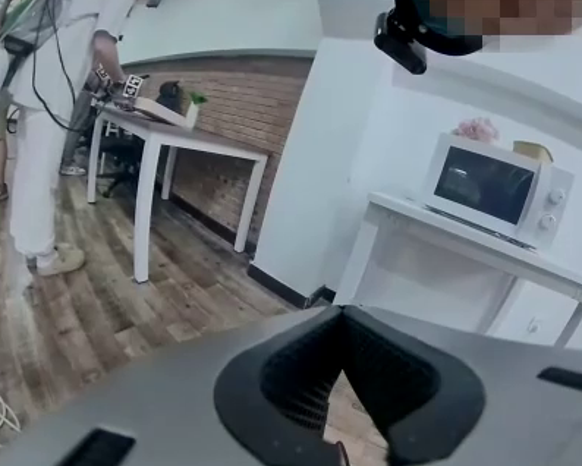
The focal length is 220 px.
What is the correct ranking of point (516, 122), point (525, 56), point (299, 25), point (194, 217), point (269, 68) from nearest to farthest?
point (525, 56) → point (516, 122) → point (299, 25) → point (269, 68) → point (194, 217)

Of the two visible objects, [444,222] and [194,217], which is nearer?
[444,222]

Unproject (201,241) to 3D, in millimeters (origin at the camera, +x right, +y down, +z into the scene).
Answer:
(-666, 68, 1657)

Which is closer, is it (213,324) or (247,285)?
(213,324)

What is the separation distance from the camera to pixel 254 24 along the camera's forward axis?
1.21m

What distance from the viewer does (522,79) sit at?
47.5cm

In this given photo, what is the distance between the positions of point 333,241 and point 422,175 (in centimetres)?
57.4

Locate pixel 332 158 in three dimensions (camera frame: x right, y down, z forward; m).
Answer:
(0.189, -0.354, 0.999)

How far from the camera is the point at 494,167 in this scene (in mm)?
432

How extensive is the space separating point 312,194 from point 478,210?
0.75 meters

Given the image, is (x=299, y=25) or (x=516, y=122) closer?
(x=516, y=122)

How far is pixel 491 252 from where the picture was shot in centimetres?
41.0

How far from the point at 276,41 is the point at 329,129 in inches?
31.99

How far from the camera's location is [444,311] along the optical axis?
97.4cm

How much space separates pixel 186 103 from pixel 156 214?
1.10 m

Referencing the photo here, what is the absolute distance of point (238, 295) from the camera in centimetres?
122.1

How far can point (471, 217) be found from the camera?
1.639 ft

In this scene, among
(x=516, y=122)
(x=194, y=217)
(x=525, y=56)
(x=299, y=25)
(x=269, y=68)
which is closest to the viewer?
(x=525, y=56)

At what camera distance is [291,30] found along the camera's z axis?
1.07 meters

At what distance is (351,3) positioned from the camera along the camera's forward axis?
682mm

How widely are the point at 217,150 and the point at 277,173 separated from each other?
33.8cm

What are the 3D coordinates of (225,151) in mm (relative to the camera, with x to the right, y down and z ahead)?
(-364, -424, 1138)

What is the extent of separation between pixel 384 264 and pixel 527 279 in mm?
749
